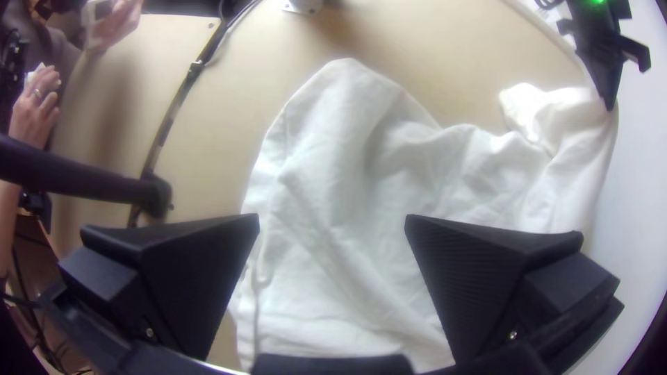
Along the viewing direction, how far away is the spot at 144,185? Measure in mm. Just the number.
192
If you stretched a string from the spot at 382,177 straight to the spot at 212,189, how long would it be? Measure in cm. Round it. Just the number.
18
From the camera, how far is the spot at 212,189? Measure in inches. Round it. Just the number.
9
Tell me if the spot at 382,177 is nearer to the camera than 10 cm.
no
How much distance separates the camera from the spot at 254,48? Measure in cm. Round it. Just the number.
26
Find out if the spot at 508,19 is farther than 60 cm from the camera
no
